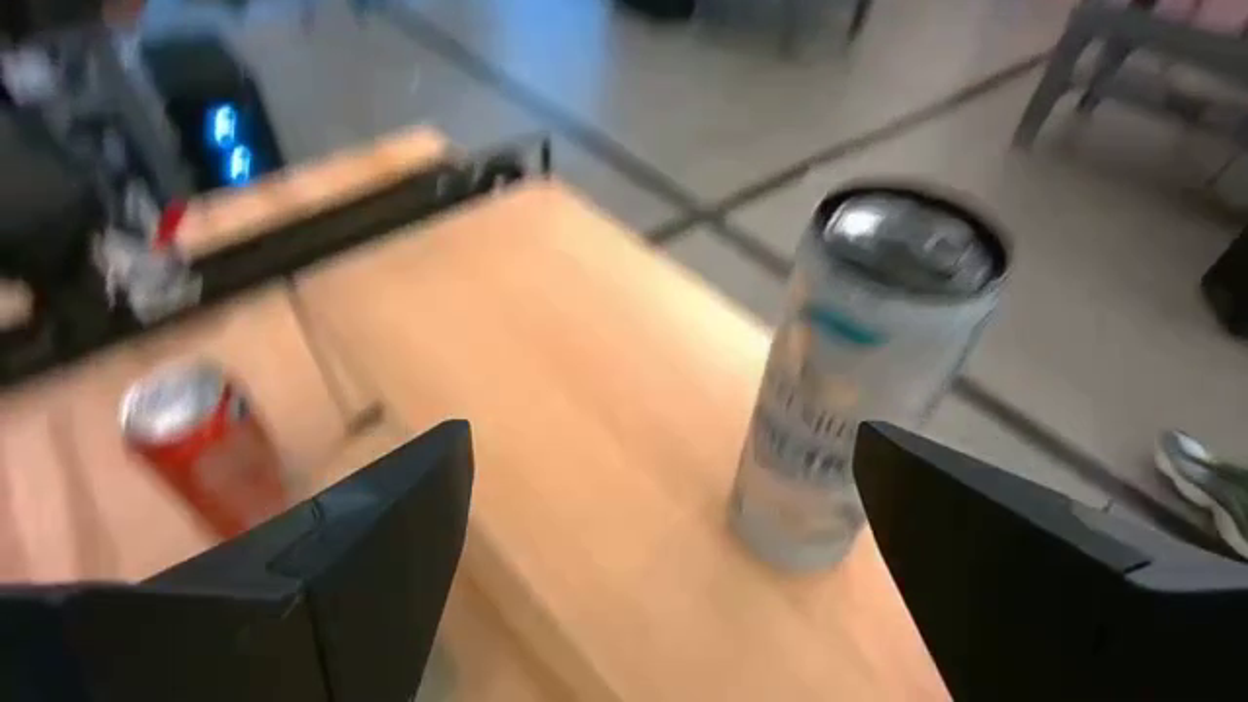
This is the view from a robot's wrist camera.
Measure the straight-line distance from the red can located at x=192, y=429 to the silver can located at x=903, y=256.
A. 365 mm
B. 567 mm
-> A. 365 mm
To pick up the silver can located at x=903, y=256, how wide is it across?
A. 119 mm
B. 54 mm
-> B. 54 mm
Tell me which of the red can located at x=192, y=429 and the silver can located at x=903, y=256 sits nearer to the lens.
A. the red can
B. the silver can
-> B. the silver can
